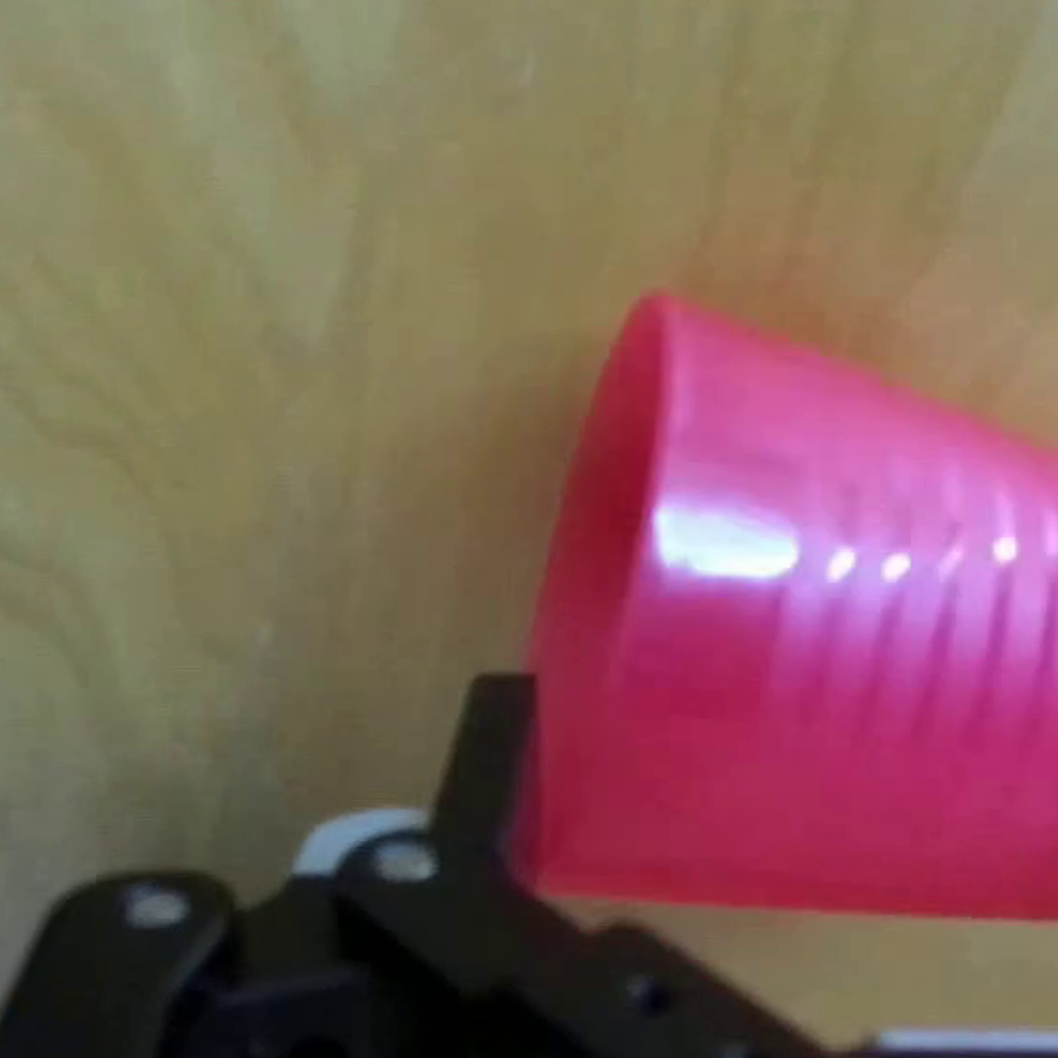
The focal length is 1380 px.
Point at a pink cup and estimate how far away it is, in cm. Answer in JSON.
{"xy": [904, 659], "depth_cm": 15.3}
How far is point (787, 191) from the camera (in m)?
0.192
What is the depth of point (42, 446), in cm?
22.3
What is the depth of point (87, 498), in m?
0.227
